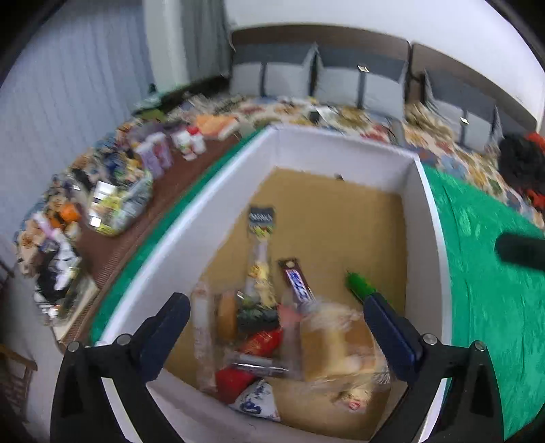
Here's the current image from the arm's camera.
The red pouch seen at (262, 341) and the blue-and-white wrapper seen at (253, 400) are 6.9 centimeters apart.
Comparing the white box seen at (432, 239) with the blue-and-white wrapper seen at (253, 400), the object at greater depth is the white box.
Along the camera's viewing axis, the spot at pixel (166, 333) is 7.6 centimeters out.
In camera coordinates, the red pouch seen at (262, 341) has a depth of 20.5 centimeters.
